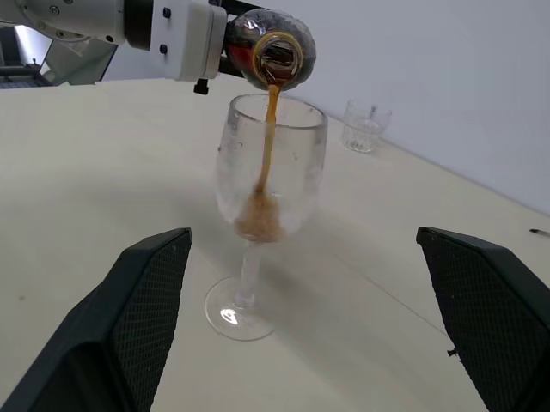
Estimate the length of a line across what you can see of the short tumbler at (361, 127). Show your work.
True size ~ 8.2 cm
Opposite edges: (343, 123), (384, 132)
Apparent size = sqrt((384 - 343)**2 + (132 - 123)**2) = 42 px
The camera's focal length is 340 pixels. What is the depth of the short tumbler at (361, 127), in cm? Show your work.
Distance from the camera = focal length * true size / apparent size = 340 * 8.2 / 42 = 66.4 cm
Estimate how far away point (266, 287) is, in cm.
32.4
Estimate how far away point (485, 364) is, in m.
0.073
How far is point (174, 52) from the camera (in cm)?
21.6
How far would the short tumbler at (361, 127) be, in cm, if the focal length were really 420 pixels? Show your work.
Distance from the camera = focal length * true size / apparent size = 420 * 8.2 / 42 = 82.0 cm
